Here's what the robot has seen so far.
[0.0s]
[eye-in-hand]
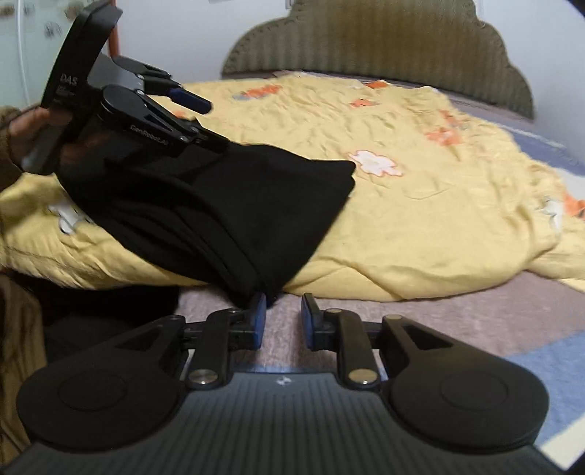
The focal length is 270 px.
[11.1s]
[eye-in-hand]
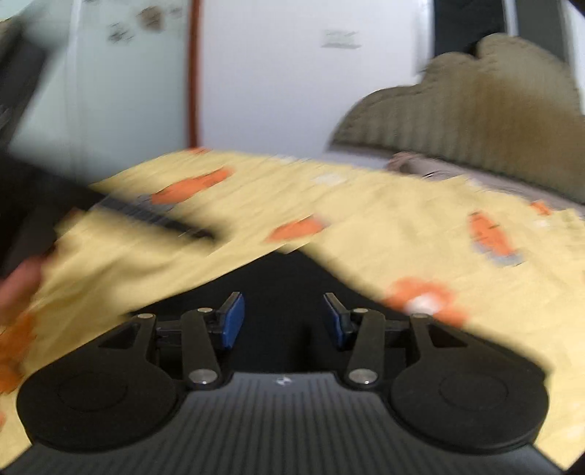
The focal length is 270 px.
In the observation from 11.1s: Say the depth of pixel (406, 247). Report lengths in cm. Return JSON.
{"answer_cm": 35.8}

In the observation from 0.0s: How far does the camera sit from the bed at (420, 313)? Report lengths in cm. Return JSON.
{"answer_cm": 21.0}

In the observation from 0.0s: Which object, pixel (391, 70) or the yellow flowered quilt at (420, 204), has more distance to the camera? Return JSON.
{"answer": "pixel (391, 70)"}

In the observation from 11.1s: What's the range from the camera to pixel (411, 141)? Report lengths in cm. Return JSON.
{"answer_cm": 112.9}

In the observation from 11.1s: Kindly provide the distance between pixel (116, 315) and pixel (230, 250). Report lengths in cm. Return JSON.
{"answer_cm": 16.4}

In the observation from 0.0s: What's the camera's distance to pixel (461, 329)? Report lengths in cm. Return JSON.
{"answer_cm": 19.4}

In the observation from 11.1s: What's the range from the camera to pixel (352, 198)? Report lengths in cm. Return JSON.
{"answer_cm": 51.0}

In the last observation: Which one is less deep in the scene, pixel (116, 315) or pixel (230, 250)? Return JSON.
{"answer": "pixel (116, 315)"}

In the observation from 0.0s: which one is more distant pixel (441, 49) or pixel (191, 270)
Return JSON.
{"answer": "pixel (441, 49)"}

